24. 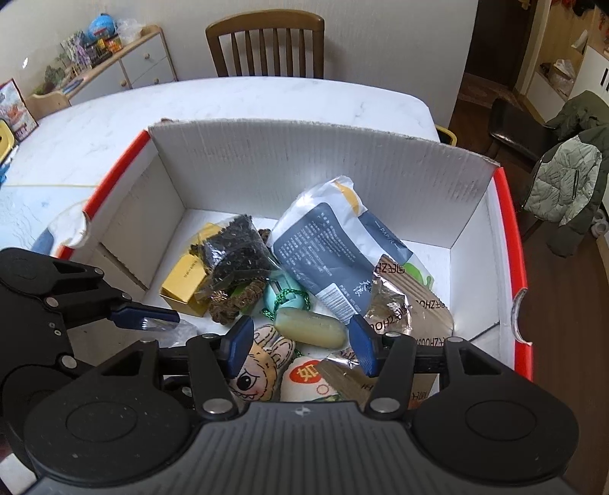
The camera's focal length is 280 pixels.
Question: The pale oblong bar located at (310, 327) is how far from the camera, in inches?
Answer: 7.3 inches

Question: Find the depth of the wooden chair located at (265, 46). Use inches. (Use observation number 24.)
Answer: 34.0 inches

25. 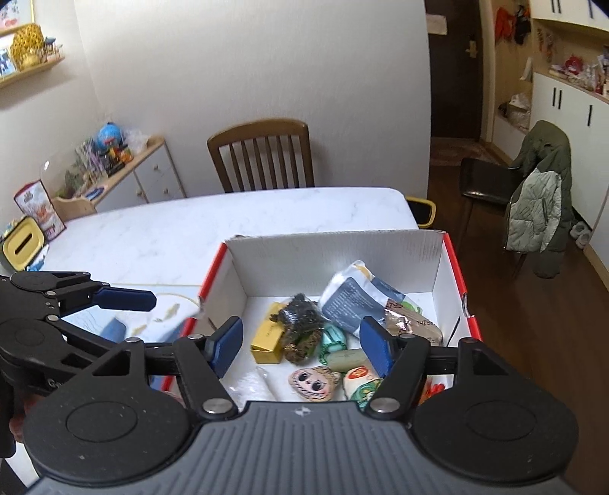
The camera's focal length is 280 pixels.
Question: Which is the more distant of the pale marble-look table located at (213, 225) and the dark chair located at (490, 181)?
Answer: the dark chair

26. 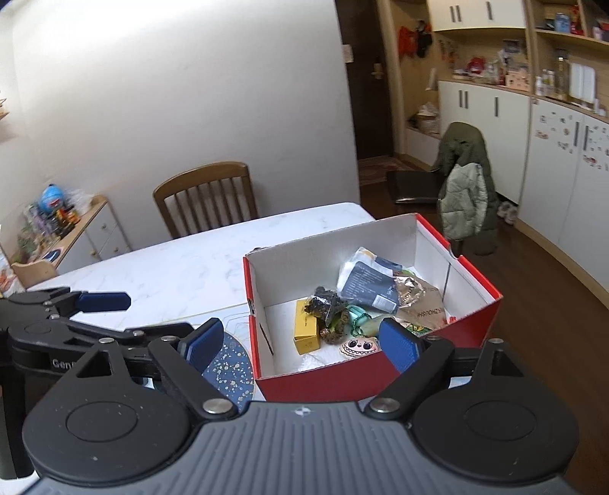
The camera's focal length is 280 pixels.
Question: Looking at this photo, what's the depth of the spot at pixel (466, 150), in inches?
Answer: 43.4 inches

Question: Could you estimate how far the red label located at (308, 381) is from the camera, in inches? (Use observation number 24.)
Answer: 6.3 inches

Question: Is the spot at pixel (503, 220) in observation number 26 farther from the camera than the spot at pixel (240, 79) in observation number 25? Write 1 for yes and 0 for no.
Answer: 1

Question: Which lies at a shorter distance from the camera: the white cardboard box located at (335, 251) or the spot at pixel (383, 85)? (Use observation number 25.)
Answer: the white cardboard box located at (335, 251)

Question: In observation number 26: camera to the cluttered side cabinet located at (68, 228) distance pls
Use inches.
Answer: 35.6 inches

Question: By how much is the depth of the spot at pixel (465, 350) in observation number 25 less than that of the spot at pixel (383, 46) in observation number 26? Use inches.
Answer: 88.8 inches

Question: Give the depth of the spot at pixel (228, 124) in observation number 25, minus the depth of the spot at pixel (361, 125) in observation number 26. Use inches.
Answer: -62.6 inches

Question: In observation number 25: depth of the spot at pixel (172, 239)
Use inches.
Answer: 22.8 inches

